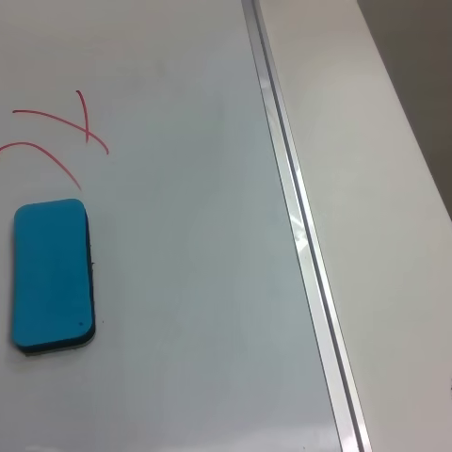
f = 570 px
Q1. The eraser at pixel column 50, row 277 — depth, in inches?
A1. In this image, the depth of the eraser at pixel column 50, row 277 is roughly 15.6 in.

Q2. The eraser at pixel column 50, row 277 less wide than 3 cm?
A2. No.

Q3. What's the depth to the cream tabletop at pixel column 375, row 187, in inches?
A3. Looking through the camera, the cream tabletop at pixel column 375, row 187 is about 19.2 in away.

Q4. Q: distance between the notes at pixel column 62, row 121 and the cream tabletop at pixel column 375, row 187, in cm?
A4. Straight-line distance, the notes at pixel column 62, row 121 to the cream tabletop at pixel column 375, row 187: 28.4 cm.

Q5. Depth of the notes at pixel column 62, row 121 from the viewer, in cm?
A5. In this image, the depth of the notes at pixel column 62, row 121 is roughly 52.6 cm.

